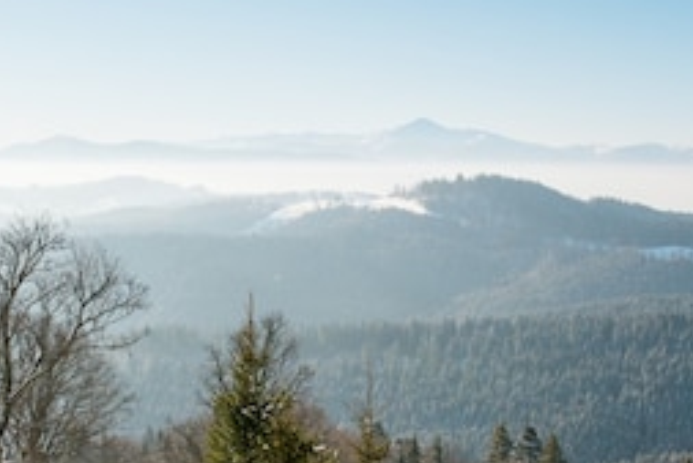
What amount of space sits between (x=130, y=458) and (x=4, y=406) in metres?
28.4

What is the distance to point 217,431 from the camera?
20.9 meters

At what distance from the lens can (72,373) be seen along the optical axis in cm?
2491

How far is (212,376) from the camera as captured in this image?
2885 cm

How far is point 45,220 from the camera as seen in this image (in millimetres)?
22812

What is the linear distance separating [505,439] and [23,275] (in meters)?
64.6

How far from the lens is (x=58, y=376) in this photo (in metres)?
23.8

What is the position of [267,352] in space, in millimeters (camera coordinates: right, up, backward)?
(-1936, -2884, -21296)

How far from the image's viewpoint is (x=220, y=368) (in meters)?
25.6

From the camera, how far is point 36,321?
2290 cm

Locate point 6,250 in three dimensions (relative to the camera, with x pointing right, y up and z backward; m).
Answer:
(-8.71, -0.54, -22.15)

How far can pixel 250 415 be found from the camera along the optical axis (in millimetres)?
20786

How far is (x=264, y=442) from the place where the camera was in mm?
20740

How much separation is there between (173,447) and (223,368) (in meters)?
19.9

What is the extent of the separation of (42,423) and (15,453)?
1.07m

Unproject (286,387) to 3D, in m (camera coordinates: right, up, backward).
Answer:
(-1.55, -3.88, -22.26)

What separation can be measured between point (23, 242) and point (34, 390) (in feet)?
13.9
